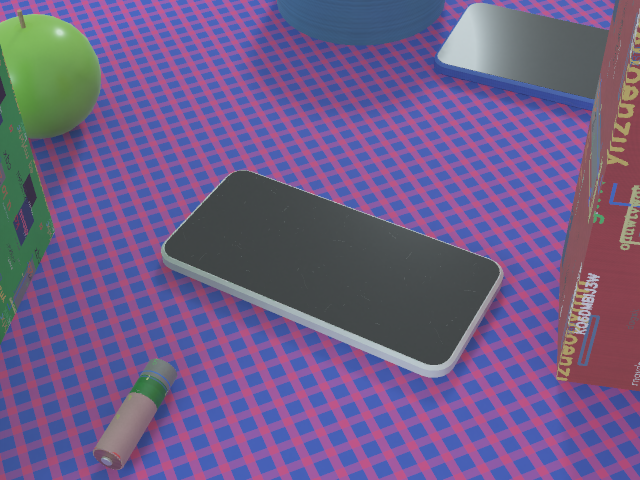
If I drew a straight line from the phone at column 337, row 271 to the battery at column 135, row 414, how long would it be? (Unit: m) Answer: 0.121 m
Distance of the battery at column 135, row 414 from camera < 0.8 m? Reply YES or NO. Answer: YES
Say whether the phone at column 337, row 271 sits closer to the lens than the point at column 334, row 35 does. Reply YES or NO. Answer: YES
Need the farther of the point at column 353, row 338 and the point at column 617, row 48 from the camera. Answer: the point at column 353, row 338
